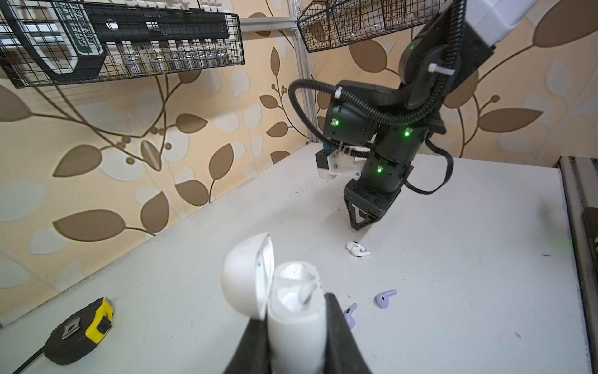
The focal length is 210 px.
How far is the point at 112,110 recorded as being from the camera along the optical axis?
45.4cm

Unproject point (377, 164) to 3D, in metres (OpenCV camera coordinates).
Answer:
(0.118, -0.031, 0.311)

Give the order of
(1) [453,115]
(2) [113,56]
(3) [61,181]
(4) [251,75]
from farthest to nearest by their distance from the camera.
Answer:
1. (4) [251,75]
2. (1) [453,115]
3. (3) [61,181]
4. (2) [113,56]

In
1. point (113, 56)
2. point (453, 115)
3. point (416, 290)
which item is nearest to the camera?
point (416, 290)

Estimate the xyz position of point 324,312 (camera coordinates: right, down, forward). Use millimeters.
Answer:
(9, 40, 70)

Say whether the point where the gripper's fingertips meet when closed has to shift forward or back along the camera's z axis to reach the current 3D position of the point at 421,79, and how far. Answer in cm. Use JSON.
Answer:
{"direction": "forward", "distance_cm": 13.0}

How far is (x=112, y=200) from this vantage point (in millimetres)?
484

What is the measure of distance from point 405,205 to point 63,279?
0.743 metres

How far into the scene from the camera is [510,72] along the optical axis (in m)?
0.470

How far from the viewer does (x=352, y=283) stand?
314 mm

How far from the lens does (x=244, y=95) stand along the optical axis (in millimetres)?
669

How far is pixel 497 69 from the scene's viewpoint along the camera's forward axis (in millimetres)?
482

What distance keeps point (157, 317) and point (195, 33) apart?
474mm

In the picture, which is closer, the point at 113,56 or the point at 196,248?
the point at 113,56

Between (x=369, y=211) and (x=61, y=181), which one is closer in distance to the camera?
(x=369, y=211)

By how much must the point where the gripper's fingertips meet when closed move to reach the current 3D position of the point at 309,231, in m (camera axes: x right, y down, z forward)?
(0.023, 0.036, 0.333)

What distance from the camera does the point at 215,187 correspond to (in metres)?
0.658

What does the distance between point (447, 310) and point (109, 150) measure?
2.218 ft

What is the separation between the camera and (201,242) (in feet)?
1.551

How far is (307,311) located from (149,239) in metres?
0.596

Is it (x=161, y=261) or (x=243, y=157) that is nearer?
(x=161, y=261)

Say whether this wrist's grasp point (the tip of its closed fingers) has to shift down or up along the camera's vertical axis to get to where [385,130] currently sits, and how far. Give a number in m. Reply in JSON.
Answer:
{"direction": "up", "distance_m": 0.123}

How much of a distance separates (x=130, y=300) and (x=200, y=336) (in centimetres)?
18.1

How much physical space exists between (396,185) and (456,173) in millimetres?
286

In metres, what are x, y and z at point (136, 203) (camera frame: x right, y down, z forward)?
(-0.402, 0.039, 0.518)

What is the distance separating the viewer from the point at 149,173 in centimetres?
52.5

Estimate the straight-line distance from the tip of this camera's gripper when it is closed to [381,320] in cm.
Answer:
22.6
